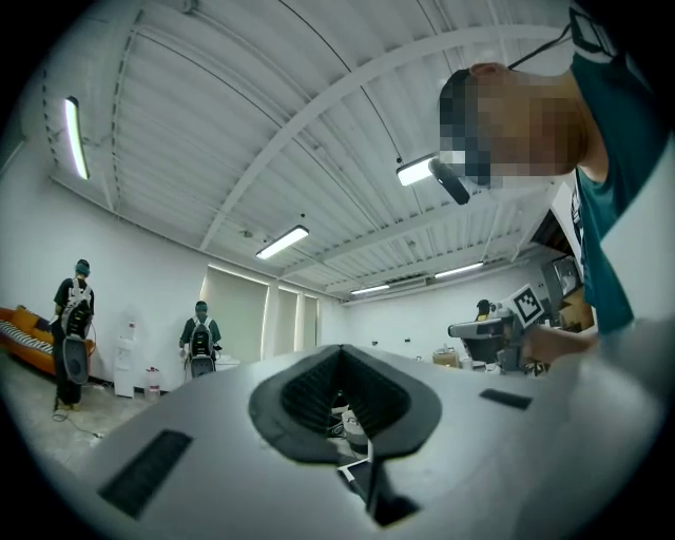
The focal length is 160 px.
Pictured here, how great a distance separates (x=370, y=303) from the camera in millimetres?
5383

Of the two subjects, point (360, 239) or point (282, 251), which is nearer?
point (360, 239)

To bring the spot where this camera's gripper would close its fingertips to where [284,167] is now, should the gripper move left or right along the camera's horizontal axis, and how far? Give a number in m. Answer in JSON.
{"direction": "left", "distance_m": 0.559}

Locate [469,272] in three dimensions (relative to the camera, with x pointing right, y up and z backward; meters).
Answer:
(3.726, -0.102, -3.756)

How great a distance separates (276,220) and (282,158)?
998 mm

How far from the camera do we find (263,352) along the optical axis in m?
3.16

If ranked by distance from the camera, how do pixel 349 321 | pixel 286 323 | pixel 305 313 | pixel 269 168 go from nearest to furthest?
1. pixel 269 168
2. pixel 286 323
3. pixel 305 313
4. pixel 349 321

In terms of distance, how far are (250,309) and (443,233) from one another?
426.1 cm

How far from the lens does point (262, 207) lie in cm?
192.4

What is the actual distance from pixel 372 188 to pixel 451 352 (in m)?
4.12

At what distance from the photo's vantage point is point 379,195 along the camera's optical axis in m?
1.84

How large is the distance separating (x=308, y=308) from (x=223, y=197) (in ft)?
12.26

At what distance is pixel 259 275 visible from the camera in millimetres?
3669

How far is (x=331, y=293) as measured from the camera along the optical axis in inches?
214.36

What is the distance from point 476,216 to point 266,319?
4710mm

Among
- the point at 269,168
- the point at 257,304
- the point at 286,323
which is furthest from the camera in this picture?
the point at 286,323

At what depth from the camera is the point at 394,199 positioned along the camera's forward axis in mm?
1900

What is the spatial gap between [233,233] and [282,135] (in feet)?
6.52

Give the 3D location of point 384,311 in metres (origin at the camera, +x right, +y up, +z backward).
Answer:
(1.533, -1.404, -5.035)

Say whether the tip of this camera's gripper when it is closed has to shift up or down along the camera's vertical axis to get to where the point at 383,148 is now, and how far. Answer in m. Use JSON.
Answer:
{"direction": "up", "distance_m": 1.209}

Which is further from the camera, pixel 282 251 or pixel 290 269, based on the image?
pixel 290 269

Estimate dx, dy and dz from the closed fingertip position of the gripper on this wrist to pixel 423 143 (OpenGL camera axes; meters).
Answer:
(0.819, 1.264, -1.088)

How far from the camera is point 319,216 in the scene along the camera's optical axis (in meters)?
2.18

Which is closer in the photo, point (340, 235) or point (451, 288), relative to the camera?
point (340, 235)

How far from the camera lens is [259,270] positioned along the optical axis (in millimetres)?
3384

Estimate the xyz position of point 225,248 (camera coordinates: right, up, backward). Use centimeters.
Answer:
(-225.0, 41.4, -279.7)

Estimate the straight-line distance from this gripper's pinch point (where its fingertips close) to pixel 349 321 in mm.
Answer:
5729
